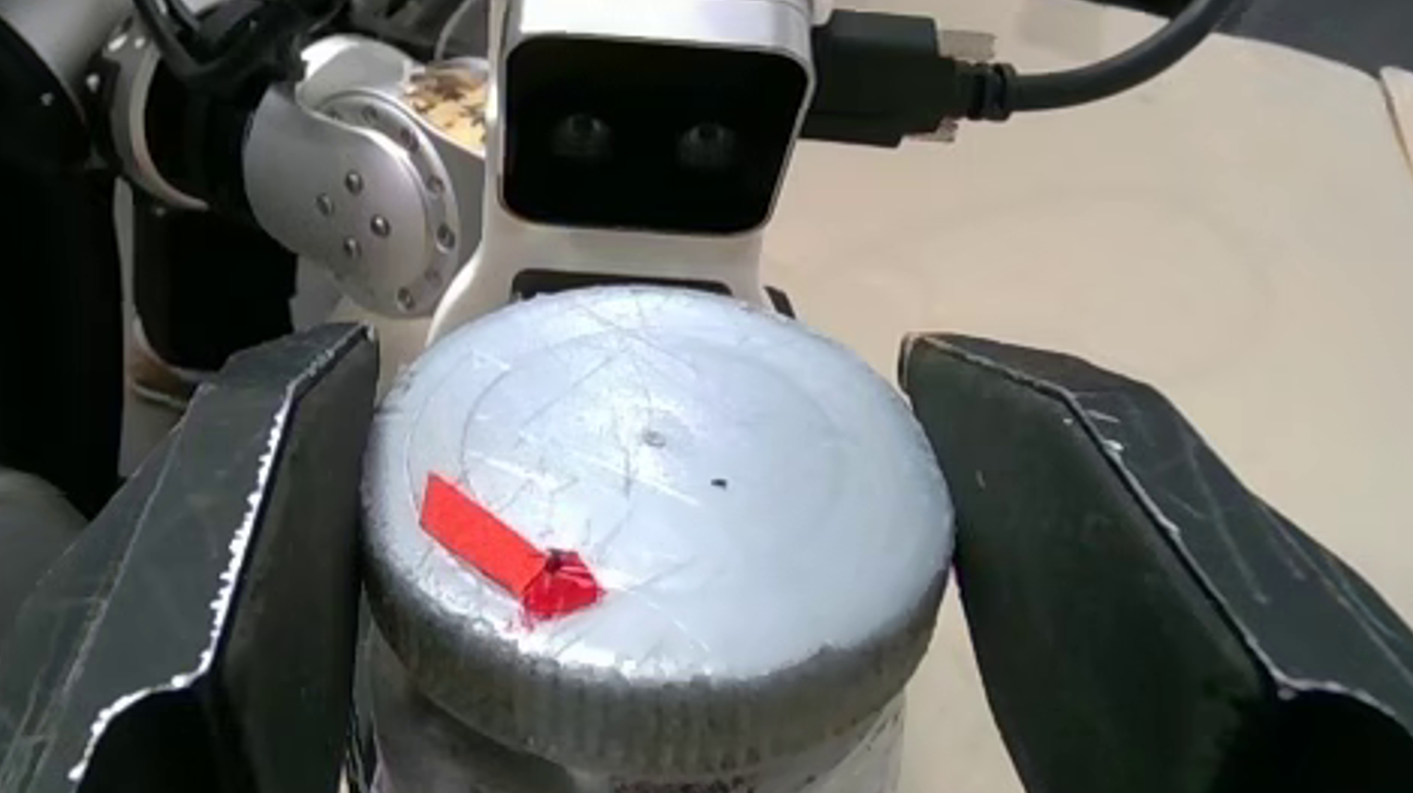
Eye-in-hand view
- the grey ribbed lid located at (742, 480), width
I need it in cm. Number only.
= 4.2
